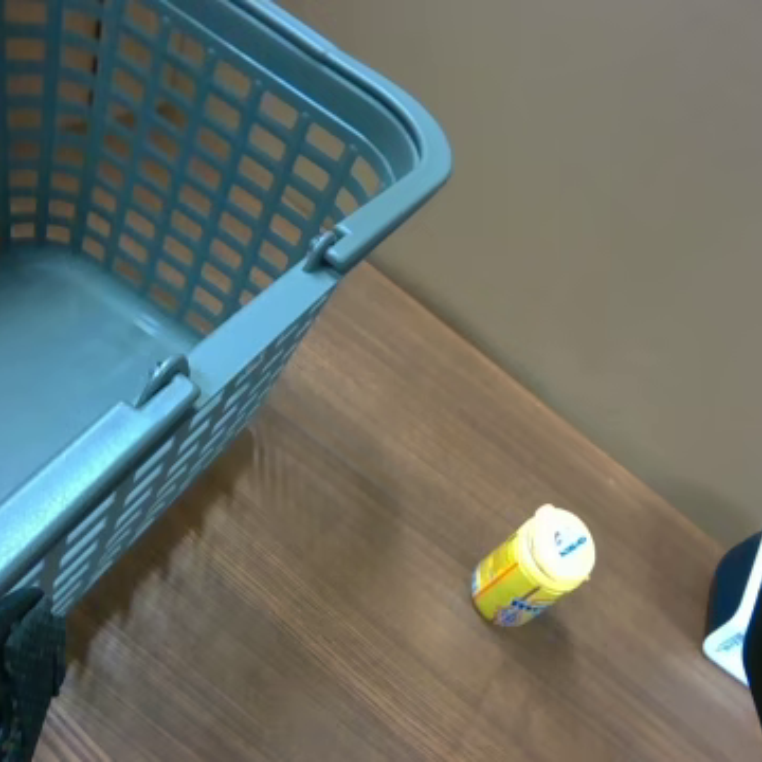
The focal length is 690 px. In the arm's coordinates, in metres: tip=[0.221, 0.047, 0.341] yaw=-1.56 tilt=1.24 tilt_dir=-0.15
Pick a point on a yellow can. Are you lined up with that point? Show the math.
Yellow can: pixel (534, 570)
Where the gripper would land if it went straight down: below the image
Error right in the image ≈ 0.225 m
Error up in the image ≈ 0.190 m
Image right, in the arm's axes = (cos(yaw), sin(yaw)) = (cos(-1.56), sin(-1.56)) = (0.011, -1.000)
Image up, in the arm's axes = (-sin(yaw), cos(yaw)) = (1.000, 0.011)
Move = error right * image right + error up * image up = 0.225 * (0.011, -1.000) + 0.190 * (1.000, 0.011) = (0.192, -0.223) m
Goal = tip + move = (0.221, 0.047) + (0.192, -0.223) = (0.413, -0.176) m
Distance to move = sqrt(0.192^2 + (-0.223)^2) = 0.294 m
Lined up (within 0.02 m)? 0.294 >= 0.02, so no
